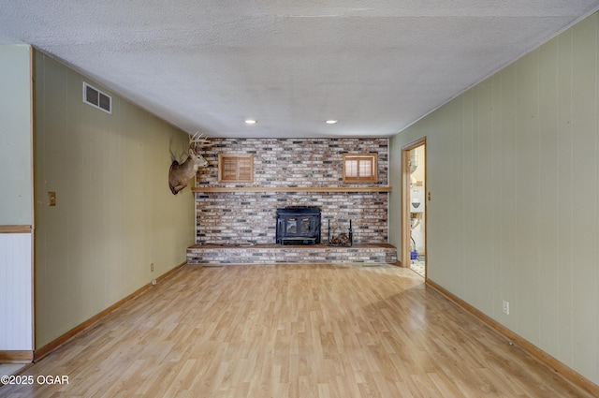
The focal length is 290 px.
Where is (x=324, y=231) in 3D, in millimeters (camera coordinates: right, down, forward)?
(524, 692, 6215)

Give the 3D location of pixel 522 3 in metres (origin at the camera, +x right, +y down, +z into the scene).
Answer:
(1.37, -1.20, 1.80)

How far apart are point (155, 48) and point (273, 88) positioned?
123 centimetres

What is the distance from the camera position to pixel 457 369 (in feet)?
7.20

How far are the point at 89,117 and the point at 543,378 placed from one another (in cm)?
451

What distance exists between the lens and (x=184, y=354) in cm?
241

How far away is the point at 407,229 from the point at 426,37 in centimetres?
376

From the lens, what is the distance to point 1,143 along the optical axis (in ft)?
7.68

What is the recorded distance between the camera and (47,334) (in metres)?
2.45

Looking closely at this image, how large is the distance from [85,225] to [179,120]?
2.30 meters

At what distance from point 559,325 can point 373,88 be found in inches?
104

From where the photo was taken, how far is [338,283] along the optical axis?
4410 mm

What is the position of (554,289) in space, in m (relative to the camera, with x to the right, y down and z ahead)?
(1.90, 0.68, 2.19)

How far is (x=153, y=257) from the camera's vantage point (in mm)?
4348

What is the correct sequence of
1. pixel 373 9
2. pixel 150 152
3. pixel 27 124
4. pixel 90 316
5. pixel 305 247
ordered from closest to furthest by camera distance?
pixel 373 9 → pixel 27 124 → pixel 90 316 → pixel 150 152 → pixel 305 247

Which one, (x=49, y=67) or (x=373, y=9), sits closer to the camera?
(x=373, y=9)

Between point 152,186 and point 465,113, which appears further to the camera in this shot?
point 152,186

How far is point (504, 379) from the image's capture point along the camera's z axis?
6.79 feet

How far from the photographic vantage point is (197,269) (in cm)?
529

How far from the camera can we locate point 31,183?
2348 mm

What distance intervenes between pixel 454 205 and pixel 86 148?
13.6ft

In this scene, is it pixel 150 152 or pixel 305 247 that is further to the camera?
pixel 305 247

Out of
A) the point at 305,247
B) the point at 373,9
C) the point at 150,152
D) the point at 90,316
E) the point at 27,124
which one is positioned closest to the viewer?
the point at 373,9
